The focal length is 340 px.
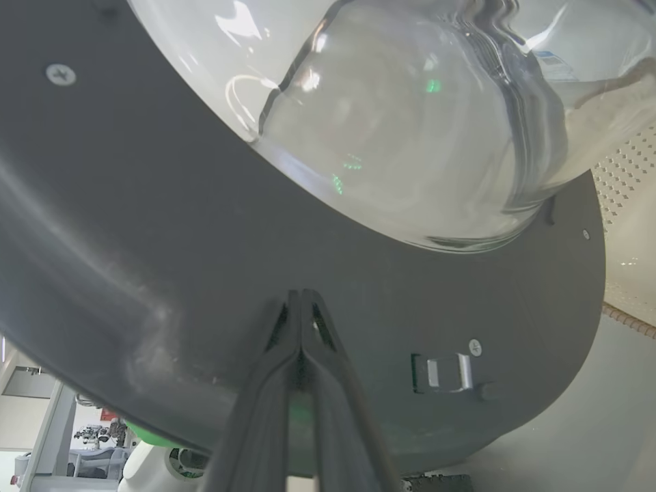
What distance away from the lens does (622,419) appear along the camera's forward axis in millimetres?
415

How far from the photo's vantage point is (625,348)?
431 millimetres

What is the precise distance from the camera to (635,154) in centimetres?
42.5

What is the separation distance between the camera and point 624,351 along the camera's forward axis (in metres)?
0.43

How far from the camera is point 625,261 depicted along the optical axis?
1.459ft

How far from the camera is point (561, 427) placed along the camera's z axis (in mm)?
467

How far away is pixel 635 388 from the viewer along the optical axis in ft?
1.36
